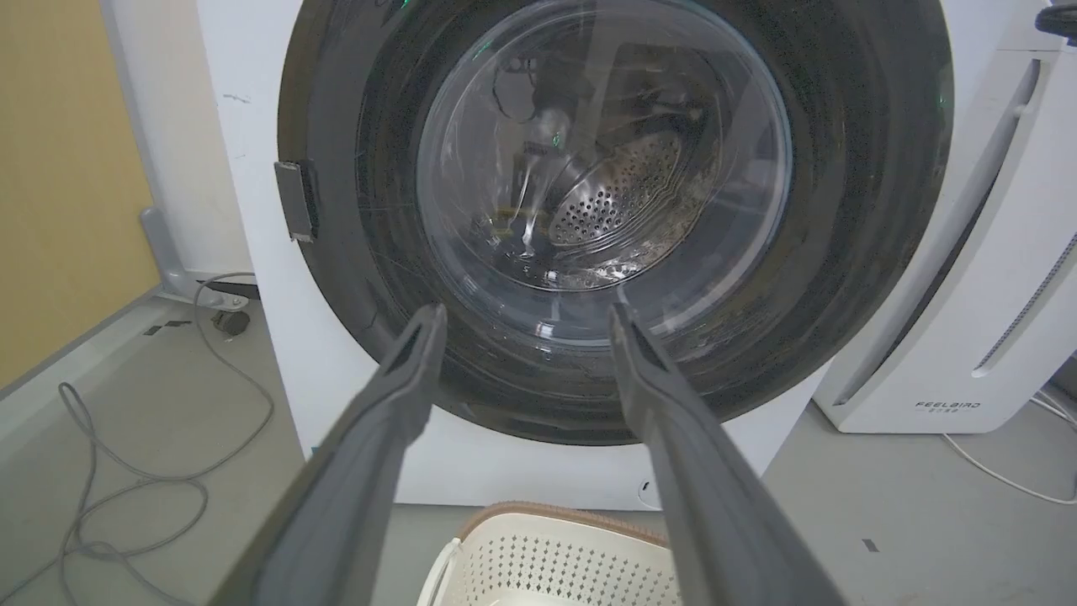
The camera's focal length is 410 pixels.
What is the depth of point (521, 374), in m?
0.409
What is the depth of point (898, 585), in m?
0.537
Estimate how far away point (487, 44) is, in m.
0.297
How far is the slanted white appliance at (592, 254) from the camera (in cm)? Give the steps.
True size: about 54.5 cm
Opposite edges: (251, 254), (910, 254)
Apparent size = 910 - 251 = 659 px
Distance = focal length * true size / apparent size = 410 * 54.5 / 659 = 33.9 cm
